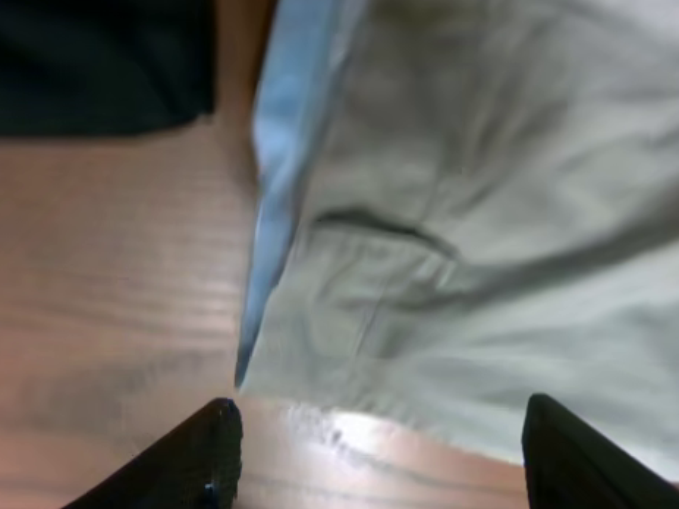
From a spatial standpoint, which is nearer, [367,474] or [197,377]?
[197,377]

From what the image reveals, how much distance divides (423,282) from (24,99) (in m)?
0.14

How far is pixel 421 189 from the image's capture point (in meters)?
0.17

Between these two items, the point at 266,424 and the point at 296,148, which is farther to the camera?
the point at 266,424

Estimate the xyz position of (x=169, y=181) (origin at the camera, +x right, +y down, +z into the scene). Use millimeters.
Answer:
(-58, -25, 168)

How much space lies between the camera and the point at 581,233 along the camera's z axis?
0.608 feet

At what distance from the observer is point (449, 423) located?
209mm

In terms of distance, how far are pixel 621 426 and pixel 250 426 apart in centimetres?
17.3

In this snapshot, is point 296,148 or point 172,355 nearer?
point 296,148

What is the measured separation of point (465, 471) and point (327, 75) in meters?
0.18

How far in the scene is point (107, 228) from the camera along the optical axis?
0.562 ft

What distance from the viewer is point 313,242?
7.02 inches

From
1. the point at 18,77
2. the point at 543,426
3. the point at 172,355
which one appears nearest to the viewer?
the point at 543,426

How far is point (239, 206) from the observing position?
0.565 feet

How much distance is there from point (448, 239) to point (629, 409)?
0.13m

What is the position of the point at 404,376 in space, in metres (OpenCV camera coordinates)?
(0.027, 0.051, 0.199)

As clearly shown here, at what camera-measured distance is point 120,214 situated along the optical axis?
0.17m

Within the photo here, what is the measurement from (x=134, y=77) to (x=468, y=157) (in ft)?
0.37

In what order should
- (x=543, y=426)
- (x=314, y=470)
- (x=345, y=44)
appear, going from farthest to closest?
(x=314, y=470) > (x=345, y=44) > (x=543, y=426)

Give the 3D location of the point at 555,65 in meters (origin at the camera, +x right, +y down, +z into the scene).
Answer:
(0.077, -0.068, 0.165)

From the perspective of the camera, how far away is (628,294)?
0.641 ft

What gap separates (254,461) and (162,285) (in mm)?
87

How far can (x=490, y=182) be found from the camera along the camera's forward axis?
0.18 meters
